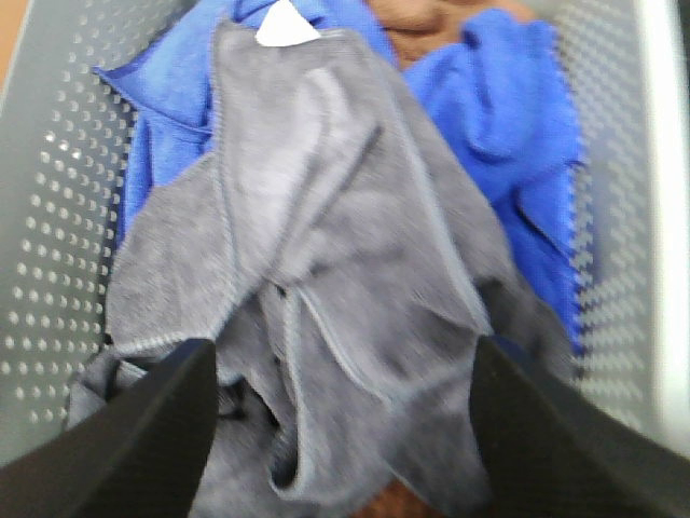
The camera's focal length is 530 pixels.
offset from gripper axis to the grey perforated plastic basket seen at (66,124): 13 centimetres to the left and 3 centimetres up.
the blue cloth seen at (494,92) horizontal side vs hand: Right.
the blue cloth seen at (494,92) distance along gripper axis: 18 centimetres.
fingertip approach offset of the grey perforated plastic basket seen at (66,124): 16 centimetres.
